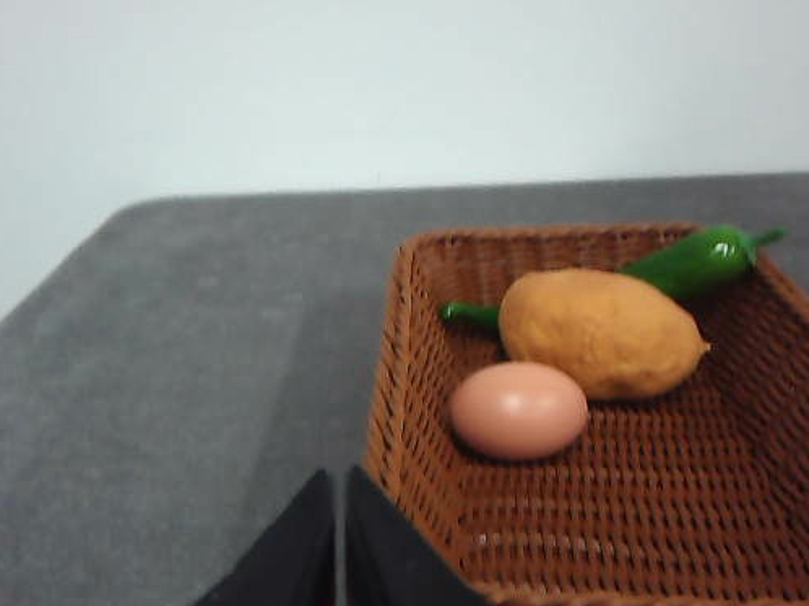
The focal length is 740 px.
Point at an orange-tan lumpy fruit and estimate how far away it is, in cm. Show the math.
Position in the image: (608, 328)
Opposite edges: (511, 286), (688, 375)
Size in pixels = √((688 − 511)² + (375 − 286)²) = 198 px
Physical size ≈ 9.0 cm
Distance = focal length × physical size ÷ size in pixels = 740 × 9.0 ÷ 198 = 33.6 cm
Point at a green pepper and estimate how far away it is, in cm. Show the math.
Position in the image: (709, 259)
Opposite edges: (692, 233), (717, 285)
Size in pixels = √((717 − 692)² + (285 − 233)²) = 58 px
Physical size ≈ 3.0 cm
Distance = focal length × physical size ÷ size in pixels = 740 × 3.0 ÷ 58 = 38.3 cm
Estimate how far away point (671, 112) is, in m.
0.687
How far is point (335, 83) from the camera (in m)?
0.690
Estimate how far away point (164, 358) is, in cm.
45.6
